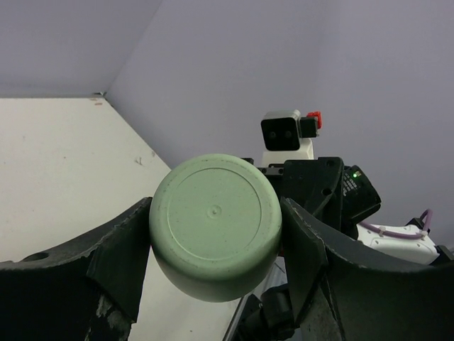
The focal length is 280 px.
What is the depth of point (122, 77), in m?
0.900
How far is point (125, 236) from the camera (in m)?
0.113
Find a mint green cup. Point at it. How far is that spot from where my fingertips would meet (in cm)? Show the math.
Where the fingertips would meet: pixel (216, 218), depth ≈ 14.8 cm
Mint green cup: pixel (216, 219), depth ≈ 11.5 cm
Forward = object depth - fingertip depth = 11.5 - 14.8 = -3.3 cm
Right of the fingertips ≈ 0.2 cm
Down from the fingertips ≈ -0.5 cm
Straight-line distance = √(forward² + right² + down²) = √((-3.3)² + 0.2² + (-0.5)²) = 3.3 cm
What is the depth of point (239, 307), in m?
0.639
